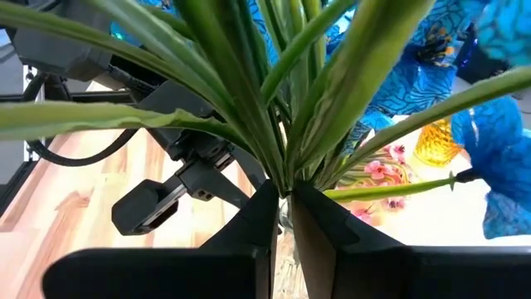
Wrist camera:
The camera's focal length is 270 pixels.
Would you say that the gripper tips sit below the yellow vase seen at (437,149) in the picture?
Yes.
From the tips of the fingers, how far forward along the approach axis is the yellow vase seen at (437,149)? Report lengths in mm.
The yellow vase seen at (437,149) is 317 mm ahead.
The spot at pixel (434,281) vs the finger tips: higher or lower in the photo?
The spot at pixel (434,281) is lower in the photo.
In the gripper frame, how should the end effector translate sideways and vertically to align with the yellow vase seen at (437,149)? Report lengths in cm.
The sideways and vertical offset from the gripper's axis to the yellow vase seen at (437,149) is 27.7 cm right and 10.3 cm down.
